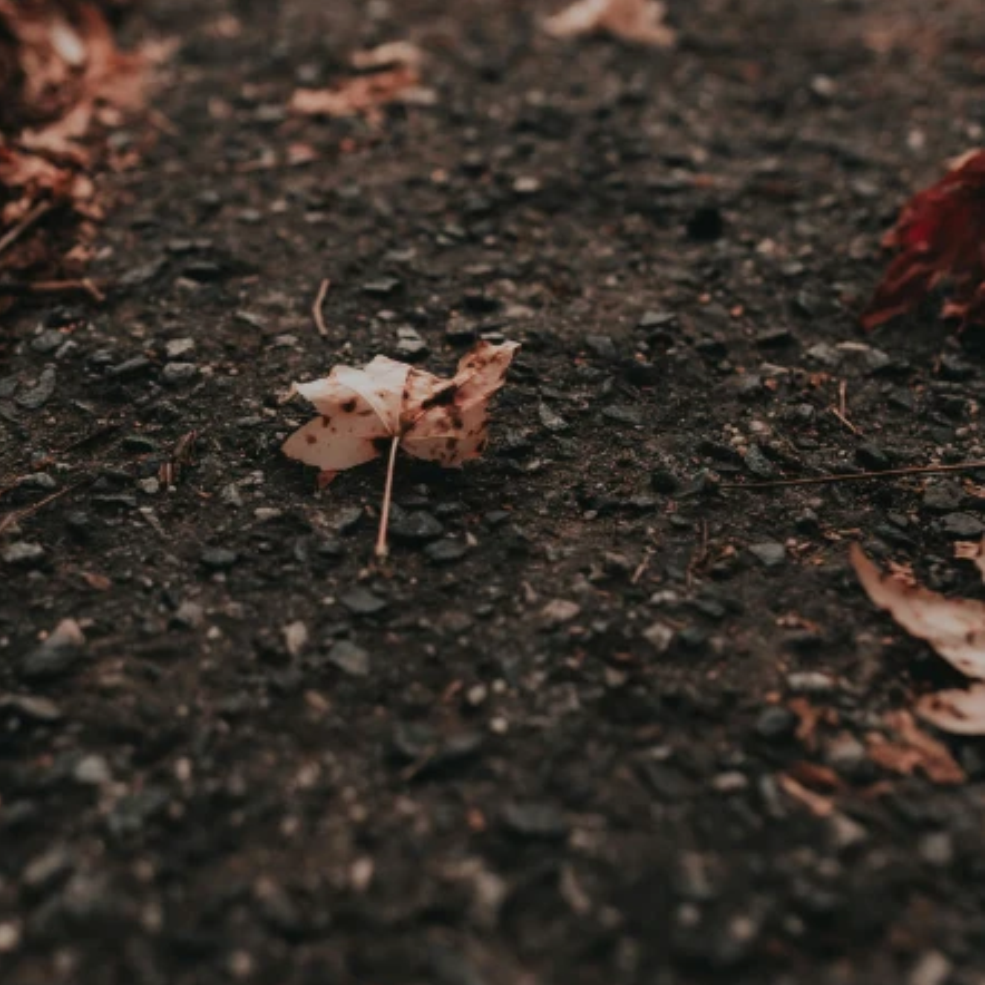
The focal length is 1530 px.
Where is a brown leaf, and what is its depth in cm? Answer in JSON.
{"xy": [364, 94], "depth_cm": 47.8}
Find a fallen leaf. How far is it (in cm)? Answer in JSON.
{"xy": [400, 415], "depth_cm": 34.1}
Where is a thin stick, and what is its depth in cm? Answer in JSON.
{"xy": [386, 504], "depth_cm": 33.0}
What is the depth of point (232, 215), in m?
0.42
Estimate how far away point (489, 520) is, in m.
0.33
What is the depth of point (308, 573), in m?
0.32
